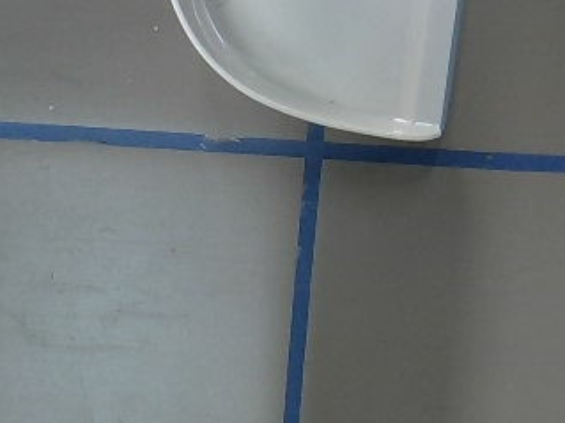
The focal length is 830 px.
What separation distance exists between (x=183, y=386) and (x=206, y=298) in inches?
2.26

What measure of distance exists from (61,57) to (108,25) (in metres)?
0.03

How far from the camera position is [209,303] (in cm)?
49.1

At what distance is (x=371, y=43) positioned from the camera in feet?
1.55

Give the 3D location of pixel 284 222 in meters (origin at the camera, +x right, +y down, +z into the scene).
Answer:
(0.001, 0.006, 0.487)

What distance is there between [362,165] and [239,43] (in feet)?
0.32

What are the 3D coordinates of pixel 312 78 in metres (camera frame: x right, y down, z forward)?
(0.016, -0.074, 0.475)

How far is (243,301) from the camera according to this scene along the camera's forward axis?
0.49 meters

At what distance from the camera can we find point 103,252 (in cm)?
48.6

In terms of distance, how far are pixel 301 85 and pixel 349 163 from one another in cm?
5.2

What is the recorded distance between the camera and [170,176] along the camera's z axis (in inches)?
18.98

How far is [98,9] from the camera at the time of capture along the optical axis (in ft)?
1.54

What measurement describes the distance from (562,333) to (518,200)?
0.278 feet

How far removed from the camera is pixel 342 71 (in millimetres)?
475

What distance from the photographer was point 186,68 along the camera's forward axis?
1.560ft

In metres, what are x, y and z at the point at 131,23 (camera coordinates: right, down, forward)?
(-0.085, -0.105, 0.472)

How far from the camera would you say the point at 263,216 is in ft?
1.59

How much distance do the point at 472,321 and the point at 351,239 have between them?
87 mm
